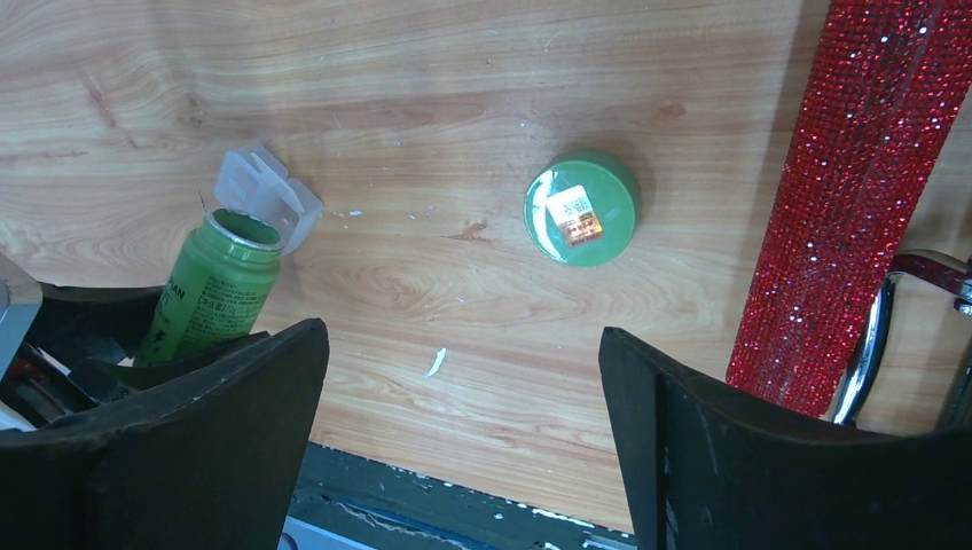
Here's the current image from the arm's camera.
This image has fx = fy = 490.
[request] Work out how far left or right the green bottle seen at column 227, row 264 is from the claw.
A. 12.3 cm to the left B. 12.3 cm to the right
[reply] A
